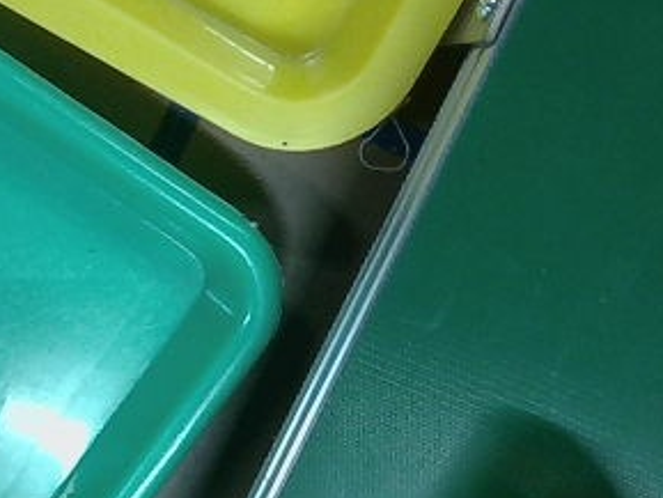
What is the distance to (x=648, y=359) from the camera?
10.70 inches

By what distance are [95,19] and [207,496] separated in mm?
156

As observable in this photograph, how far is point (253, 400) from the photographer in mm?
338

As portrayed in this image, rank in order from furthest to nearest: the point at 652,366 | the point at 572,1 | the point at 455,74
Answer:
the point at 455,74, the point at 652,366, the point at 572,1

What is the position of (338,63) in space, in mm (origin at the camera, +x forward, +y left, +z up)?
(299, -2, 52)

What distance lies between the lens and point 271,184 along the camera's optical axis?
32.5 cm

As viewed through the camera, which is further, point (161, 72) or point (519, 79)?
point (161, 72)

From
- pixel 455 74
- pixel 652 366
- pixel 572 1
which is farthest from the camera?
pixel 455 74

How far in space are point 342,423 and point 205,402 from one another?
0.185 ft

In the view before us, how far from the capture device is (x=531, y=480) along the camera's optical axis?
0.276 m

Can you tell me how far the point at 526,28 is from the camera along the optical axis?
252 millimetres

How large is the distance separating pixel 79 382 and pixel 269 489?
0.086 meters

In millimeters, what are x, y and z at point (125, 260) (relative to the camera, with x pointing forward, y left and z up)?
(322, 63, -4)

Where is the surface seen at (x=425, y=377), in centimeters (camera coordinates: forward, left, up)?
(26.8, -2.3, -3.2)

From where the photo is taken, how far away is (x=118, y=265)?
32.2 cm

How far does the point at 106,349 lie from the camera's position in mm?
328

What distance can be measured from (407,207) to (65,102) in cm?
9.8

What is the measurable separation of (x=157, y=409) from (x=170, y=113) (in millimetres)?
89

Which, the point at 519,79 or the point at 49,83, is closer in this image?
the point at 519,79

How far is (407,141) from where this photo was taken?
12.75 inches

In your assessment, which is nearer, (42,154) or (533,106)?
(533,106)

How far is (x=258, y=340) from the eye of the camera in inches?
12.06

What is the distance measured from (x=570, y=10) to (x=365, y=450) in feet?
0.388
